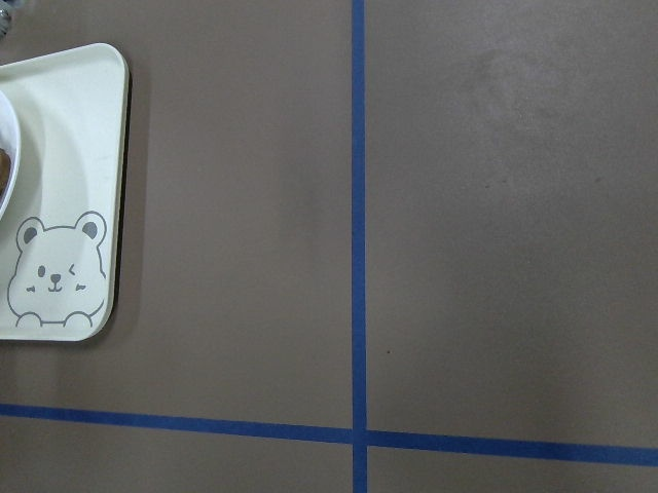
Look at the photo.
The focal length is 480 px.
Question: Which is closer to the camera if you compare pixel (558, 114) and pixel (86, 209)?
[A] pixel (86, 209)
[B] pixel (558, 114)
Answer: B

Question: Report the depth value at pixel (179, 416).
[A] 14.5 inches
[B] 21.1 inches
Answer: A

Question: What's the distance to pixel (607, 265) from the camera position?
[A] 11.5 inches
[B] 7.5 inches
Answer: A

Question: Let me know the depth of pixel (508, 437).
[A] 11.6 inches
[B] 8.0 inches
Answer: A

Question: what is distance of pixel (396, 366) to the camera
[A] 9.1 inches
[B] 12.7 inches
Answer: B

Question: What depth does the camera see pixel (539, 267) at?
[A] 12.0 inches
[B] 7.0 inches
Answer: A

